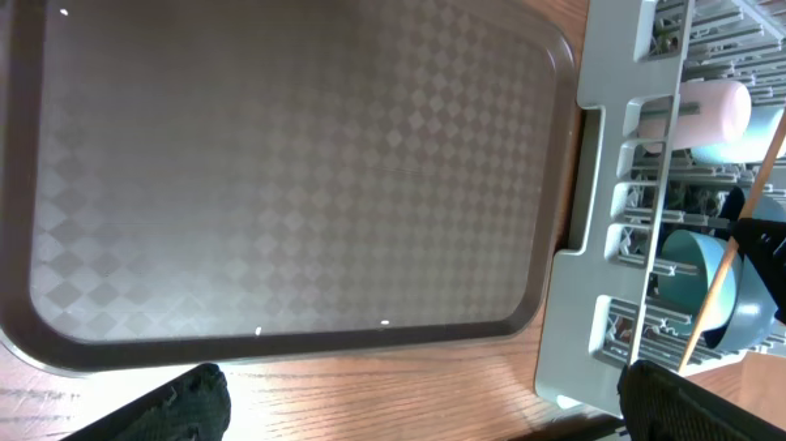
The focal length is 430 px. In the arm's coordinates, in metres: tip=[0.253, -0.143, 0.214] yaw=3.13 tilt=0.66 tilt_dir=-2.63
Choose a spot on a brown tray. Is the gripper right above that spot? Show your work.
Brown tray: at (285, 161)
Spot straight below the gripper: (229, 245)
Gap right in the image ≈ 0.038 m
Gap up in the image ≈ 0.055 m
Image right, in the arm's axes = (cos(yaw), sin(yaw)) = (cos(3.13), sin(3.13)) = (-1.000, 0.012)
Image up, in the arm's axes = (-sin(yaw), cos(yaw)) = (-0.012, -1.000)
Move = gap right × image right + gap up × image up = 0.038 × (-1.000, 0.012) + 0.055 × (-0.012, -1.000) = (-0.039, -0.055) m
Goal = tip + move = (0.253, -0.143) + (-0.039, -0.055) = (0.214, -0.198) m
Distance to move = √((-0.039)² + (-0.055)²) = 0.067 m
Lined up (within 0.02 m)? 0.067 ≥ 0.02, so no
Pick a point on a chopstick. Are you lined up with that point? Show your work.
Chopstick: at (709, 308)
Spot straight below the gripper: (229, 245)
Gap right in the image ≈ 0.401 m
Gap up in the image ≈ -0.076 m
Image right, in the arm's axes = (cos(yaw), sin(yaw)) = (cos(3.13), sin(3.13)) = (-1.000, 0.012)
Image up, in the arm's axes = (-sin(yaw), cos(yaw)) = (-0.012, -1.000)
Move = gap right × image right + gap up × image up = 0.401 × (-1.000, 0.012) + (-0.076) × (-0.012, -1.000) = (-0.400, 0.081) m
Goal = tip + move = (0.253, -0.143) + (-0.400, 0.081) = (-0.147, -0.062) m
Distance to move = √((-0.400)² + 0.081²) = 0.408 m
Lined up (within 0.02 m)? 0.408 ≥ 0.02, so no
